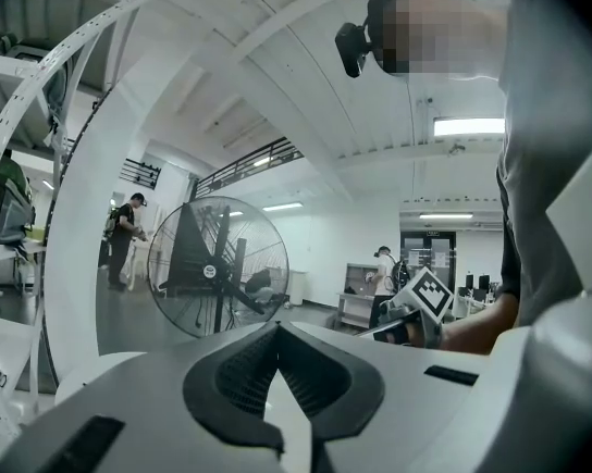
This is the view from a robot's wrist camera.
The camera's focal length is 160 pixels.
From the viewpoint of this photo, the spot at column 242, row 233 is eighty centimetres away.
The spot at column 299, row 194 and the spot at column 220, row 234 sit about three hundred forty-nine centimetres from each other.
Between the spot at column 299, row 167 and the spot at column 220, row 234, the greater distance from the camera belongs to the spot at column 299, row 167.
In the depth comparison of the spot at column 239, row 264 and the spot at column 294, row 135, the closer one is the spot at column 239, row 264.
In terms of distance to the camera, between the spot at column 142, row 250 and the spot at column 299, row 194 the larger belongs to the spot at column 299, row 194.
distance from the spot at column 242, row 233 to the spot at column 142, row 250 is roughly two hundred eighty-nine centimetres
